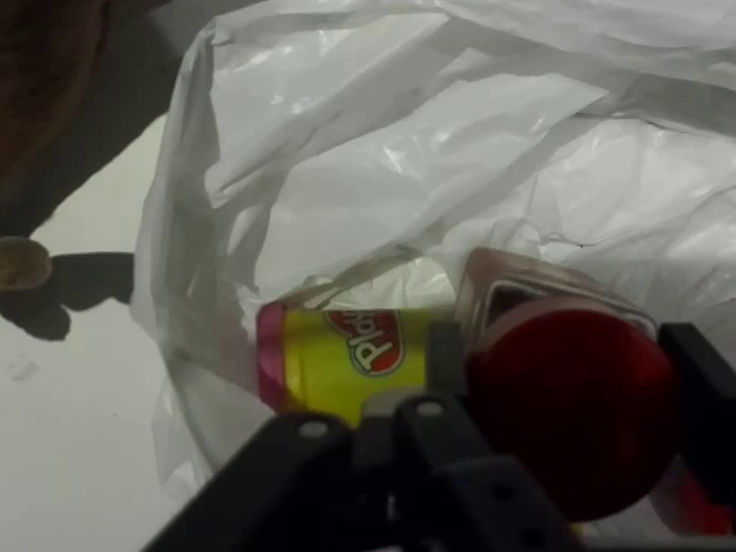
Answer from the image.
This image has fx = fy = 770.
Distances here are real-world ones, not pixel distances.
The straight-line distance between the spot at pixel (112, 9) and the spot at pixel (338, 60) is 10.3 cm.
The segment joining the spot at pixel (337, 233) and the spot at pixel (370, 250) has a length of 1.1 cm.
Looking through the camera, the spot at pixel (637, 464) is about 15.0 cm away.
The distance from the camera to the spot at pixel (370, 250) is 23.3 cm.
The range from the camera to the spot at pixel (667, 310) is 25.7 cm.
